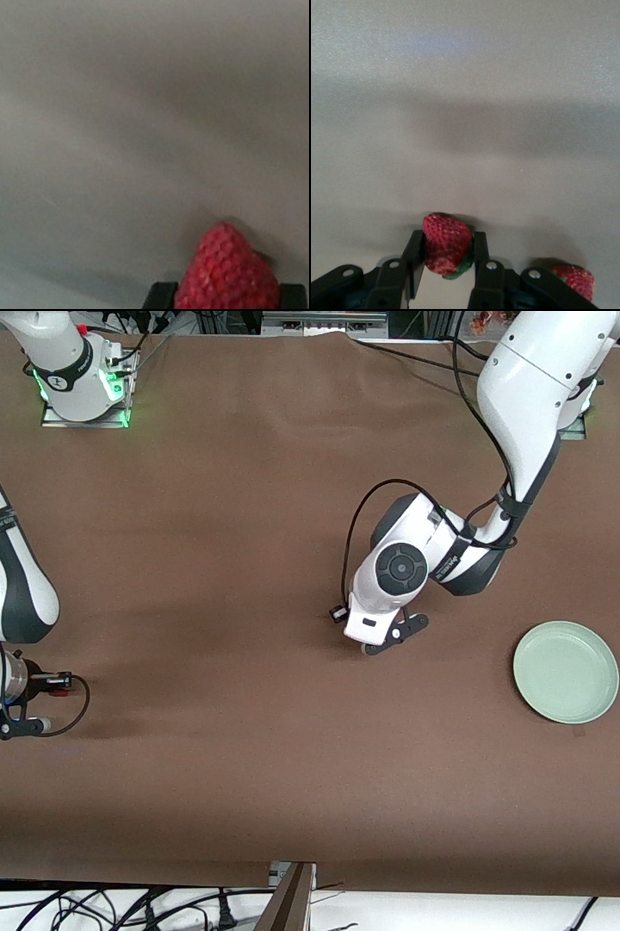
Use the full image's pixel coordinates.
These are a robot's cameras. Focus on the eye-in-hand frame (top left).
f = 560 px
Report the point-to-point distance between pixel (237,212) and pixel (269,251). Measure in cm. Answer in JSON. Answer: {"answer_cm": 1.5}
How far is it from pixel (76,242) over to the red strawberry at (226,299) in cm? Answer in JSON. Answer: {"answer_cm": 4.8}
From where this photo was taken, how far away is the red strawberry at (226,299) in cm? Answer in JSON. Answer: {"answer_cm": 14.3}
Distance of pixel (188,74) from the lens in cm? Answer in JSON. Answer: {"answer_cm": 14.1}
